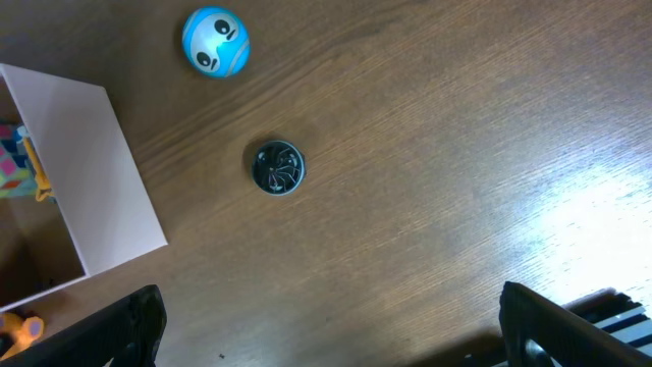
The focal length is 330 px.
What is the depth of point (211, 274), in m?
0.366
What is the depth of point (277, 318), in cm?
35.8
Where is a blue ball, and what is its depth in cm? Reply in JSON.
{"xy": [216, 37], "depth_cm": 27.9}
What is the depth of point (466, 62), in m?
0.301
